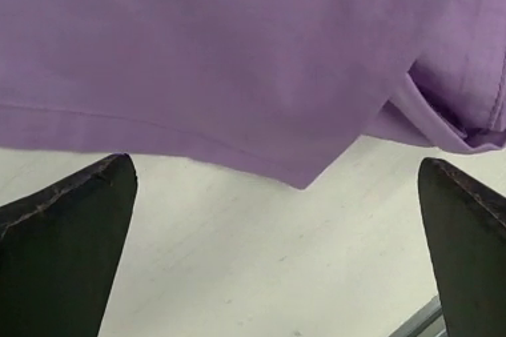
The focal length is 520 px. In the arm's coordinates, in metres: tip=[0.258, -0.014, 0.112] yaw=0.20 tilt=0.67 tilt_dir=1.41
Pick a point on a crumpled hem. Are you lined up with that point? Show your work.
Crumpled hem: at (464, 107)
Where the gripper would land if lowered vertically: (225, 95)
Offset right in the picture ≈ 0.070 m
Offset up in the picture ≈ 0.010 m, ignoring height (the point only appears below the landing spot because of the viewpoint)
Picture right, in the arm's axes = (cos(yaw), sin(yaw)) = (cos(0.20), sin(0.20)) = (0.980, 0.199)
Picture up, in the arm's axes = (-sin(yaw), cos(yaw)) = (-0.199, 0.980)
Move = offset right × picture right + offset up × picture up = 0.070 × (0.980, 0.199) + 0.010 × (-0.199, 0.980) = (0.067, 0.024) m
Target = tip + move = (0.258, -0.014) + (0.067, 0.024) = (0.325, 0.010) m
Distance to move = √(0.067² + 0.024²) = 0.071 m
Lined up (within 0.02 m)? 0.071 ≥ 0.02, so no
